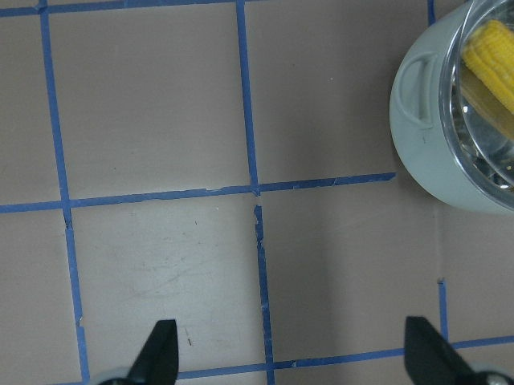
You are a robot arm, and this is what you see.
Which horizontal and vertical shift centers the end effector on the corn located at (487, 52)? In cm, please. 22.5 centimetres to the right; 17.9 centimetres up
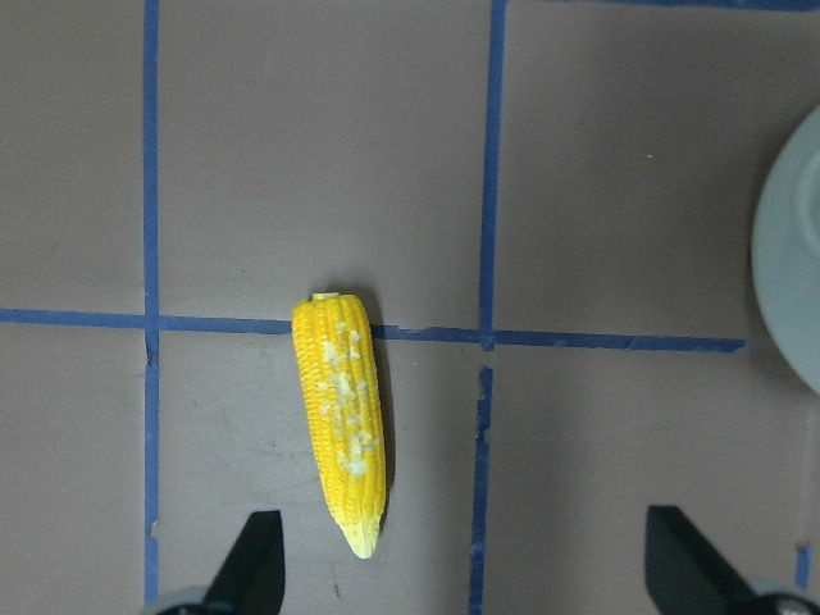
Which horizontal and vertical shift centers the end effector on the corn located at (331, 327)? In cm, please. 6.7 centimetres to the left; 2.1 centimetres up
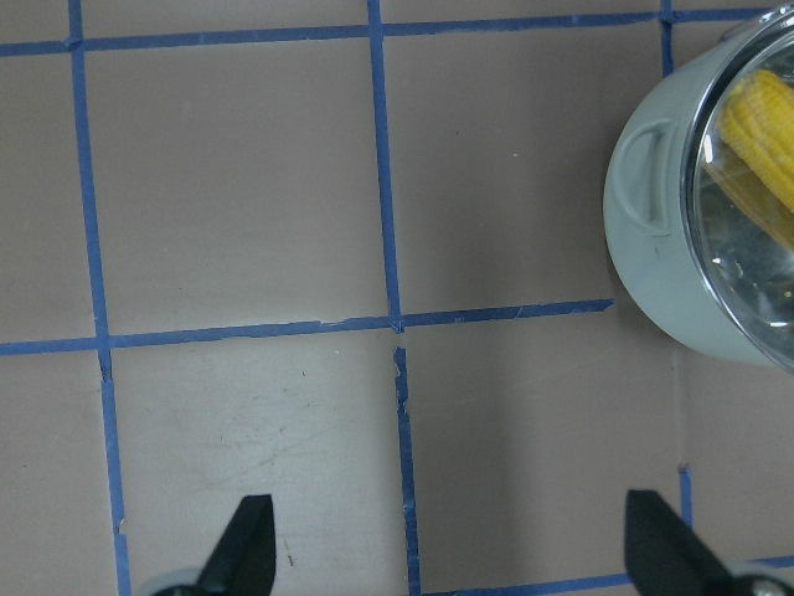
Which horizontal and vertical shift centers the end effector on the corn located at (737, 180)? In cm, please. 24.5 centimetres to the right; 11.7 centimetres up
